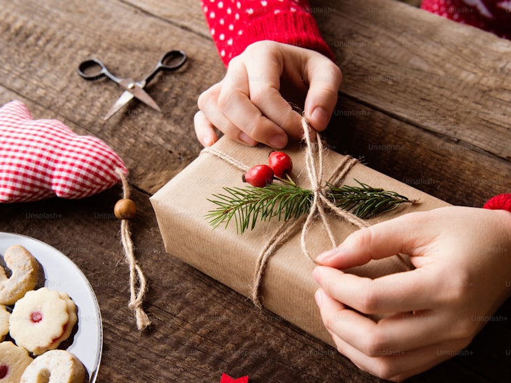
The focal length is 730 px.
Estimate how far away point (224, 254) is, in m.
0.49
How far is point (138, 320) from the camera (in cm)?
50.3
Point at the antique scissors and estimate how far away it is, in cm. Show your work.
Position in the image: (129, 83)
Edges: (81, 76), (185, 61)
Apparent size = √((185 − 81)² + (76 − 61)²) = 105 px
Actual size ≈ 9.1 cm
Depth = focal length × actual size / apparent size = 730 × 9.1 / 105 = 63.3 cm
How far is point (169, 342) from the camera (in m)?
0.50
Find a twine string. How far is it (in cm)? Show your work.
Position in the image: (133, 264)
Edges: (119, 168), (141, 329)
Apparent size = √((141 − 119)² + (329 − 168)²) = 162 px
Actual size ≈ 11.7 cm
Depth = focal length × actual size / apparent size = 730 × 11.7 / 162 = 52.7 cm
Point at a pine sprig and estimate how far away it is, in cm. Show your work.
Position in the image: (296, 203)
Edges: (206, 215), (411, 201)
Apparent size = √((411 − 206)² + (215 − 201)²) = 205 px
Actual size ≈ 13.5 cm
Depth = focal length × actual size / apparent size = 730 × 13.5 / 205 = 48.1 cm
